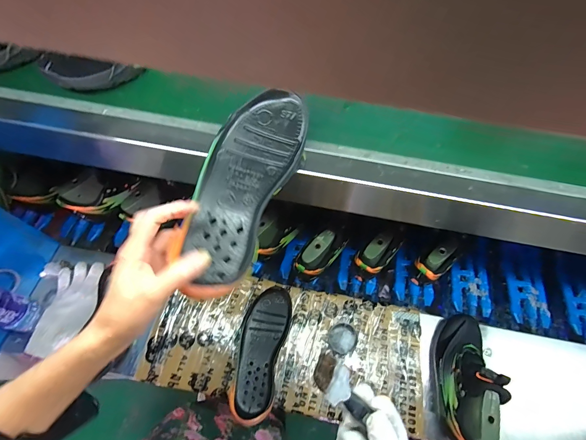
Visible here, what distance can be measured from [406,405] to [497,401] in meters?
0.167

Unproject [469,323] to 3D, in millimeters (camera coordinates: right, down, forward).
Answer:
(365, 213, 626)

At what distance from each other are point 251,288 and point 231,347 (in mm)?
128

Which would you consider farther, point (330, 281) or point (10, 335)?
point (330, 281)

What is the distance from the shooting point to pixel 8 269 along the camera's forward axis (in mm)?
638

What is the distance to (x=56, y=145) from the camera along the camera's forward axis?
0.600 meters

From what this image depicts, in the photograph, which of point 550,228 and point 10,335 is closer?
point 10,335

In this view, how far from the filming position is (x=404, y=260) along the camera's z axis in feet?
2.508

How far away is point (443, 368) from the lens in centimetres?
59.5

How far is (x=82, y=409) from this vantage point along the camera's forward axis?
1.132 ft

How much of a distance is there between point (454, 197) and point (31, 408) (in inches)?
18.87

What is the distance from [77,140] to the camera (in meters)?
0.615

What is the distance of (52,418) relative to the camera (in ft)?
0.990

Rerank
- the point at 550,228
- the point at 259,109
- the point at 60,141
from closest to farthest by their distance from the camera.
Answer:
the point at 259,109
the point at 60,141
the point at 550,228

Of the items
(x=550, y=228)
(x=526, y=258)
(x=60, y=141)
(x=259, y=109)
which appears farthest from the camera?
(x=550, y=228)

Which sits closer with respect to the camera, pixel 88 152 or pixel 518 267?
pixel 88 152

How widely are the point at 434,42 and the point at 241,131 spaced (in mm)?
431

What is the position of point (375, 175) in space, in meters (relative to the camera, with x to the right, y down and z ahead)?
(0.106, -0.056, 0.390)

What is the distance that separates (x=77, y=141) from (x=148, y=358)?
44.7 cm

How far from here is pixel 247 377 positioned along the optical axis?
59.8 cm

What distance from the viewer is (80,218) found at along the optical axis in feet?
2.544

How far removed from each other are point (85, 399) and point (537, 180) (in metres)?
0.607

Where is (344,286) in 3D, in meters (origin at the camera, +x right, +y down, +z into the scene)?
(0.124, 0.158, 0.732)
